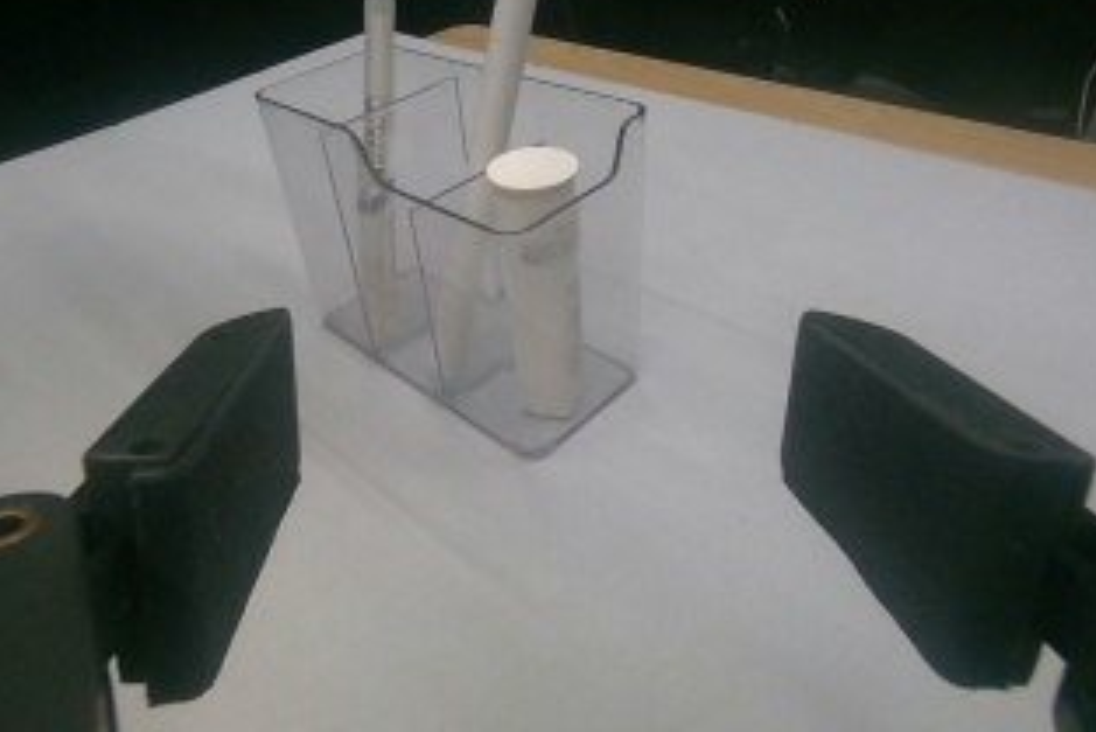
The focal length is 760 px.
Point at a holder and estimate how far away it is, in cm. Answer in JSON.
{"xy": [404, 236], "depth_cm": 23.5}
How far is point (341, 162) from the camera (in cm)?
24.3
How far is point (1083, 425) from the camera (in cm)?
23.5
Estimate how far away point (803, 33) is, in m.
1.877
